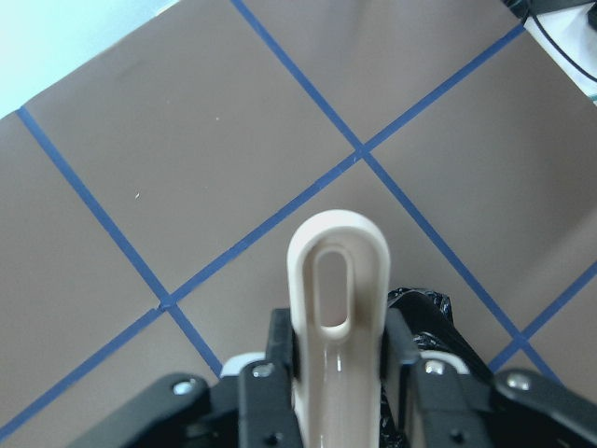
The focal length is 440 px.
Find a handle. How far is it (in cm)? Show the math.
Location: (337, 387)
Endpoints: (294, 329), (382, 329)
Size in the image = 382 - 294 = 88 px
Physical size ≈ 2.9 cm
Distance from the camera = focal length · physical size / size in the image = 440 · 2.9 / 88 = 14.5 cm
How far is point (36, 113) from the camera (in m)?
0.417
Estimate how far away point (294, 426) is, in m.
0.079
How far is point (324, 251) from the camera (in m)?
0.136
